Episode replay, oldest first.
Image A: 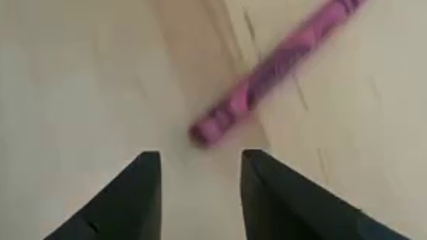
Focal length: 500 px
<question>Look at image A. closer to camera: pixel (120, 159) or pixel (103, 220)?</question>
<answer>pixel (103, 220)</answer>
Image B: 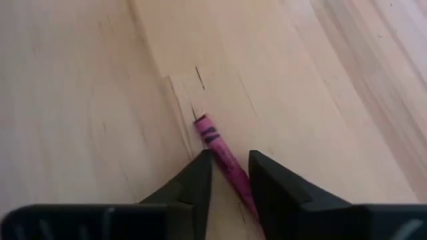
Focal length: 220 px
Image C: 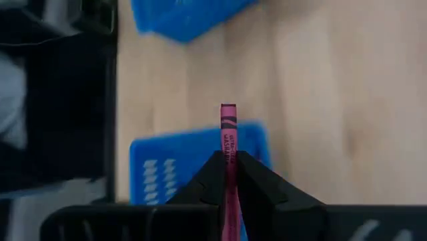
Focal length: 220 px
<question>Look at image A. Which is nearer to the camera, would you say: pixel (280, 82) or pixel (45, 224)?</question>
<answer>pixel (45, 224)</answer>
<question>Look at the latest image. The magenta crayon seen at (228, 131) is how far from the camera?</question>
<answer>98 mm</answer>
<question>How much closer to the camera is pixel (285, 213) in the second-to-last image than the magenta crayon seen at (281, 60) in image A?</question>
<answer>103 mm</answer>
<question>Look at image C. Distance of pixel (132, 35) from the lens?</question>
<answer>281 mm</answer>
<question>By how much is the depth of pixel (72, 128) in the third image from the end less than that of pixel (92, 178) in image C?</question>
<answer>119 mm</answer>
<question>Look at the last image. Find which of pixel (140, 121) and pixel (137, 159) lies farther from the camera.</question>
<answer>pixel (140, 121)</answer>
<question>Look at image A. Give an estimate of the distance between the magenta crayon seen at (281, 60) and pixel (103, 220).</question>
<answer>111 mm</answer>
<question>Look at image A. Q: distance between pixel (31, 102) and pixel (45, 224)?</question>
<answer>39 mm</answer>
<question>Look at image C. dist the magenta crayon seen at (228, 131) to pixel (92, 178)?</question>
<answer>250 mm</answer>
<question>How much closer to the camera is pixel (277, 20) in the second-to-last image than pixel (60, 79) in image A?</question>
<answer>23 mm</answer>
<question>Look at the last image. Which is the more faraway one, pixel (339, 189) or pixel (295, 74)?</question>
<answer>pixel (295, 74)</answer>
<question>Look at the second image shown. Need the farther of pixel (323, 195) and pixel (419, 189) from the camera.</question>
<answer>pixel (419, 189)</answer>
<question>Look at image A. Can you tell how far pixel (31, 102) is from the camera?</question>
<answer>157 mm</answer>
